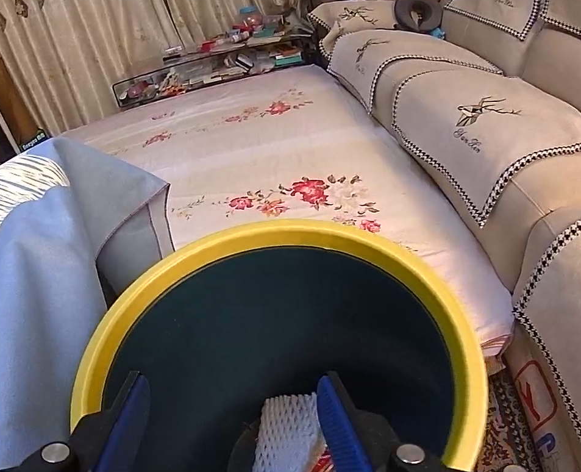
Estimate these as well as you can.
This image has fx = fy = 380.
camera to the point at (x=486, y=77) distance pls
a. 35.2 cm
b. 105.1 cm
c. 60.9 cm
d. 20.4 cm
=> b
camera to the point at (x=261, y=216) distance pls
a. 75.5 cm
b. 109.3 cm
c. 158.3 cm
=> b
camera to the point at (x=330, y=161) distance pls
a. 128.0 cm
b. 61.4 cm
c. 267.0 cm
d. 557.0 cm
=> a
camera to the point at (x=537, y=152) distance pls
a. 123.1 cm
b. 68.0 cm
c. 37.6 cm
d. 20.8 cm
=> b
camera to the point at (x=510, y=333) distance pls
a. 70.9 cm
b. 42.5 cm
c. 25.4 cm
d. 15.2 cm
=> a
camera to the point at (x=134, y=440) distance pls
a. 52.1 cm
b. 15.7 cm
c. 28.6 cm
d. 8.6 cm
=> d
